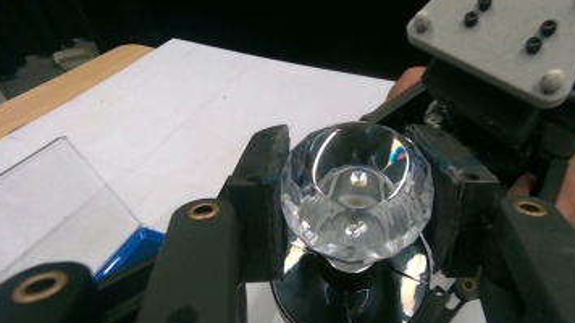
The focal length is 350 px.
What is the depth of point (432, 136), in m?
0.104
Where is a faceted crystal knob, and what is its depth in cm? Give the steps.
Position in the image: (356, 173)
Endpoints: (306, 242), (407, 140)
Apparent size = √((407 - 306)² + (242 - 140)²) = 144 px
Physical size ≈ 3.9 cm
Distance from the camera = focal length · physical size / apparent size = 350 · 3.9 / 144 = 9.5 cm
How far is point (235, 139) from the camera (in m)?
0.381
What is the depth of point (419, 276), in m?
0.132
